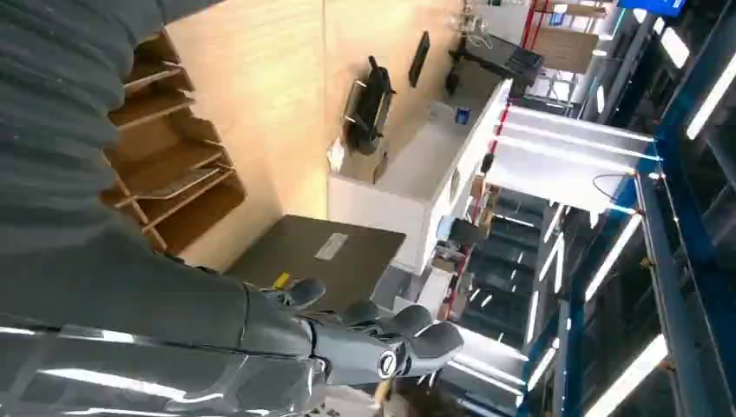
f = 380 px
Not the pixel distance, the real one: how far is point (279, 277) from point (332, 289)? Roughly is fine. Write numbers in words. ninety-six millimetres
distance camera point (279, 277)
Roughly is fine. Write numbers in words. five hundred seventy-three millimetres
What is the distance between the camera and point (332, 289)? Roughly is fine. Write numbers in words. five hundred twenty-nine millimetres
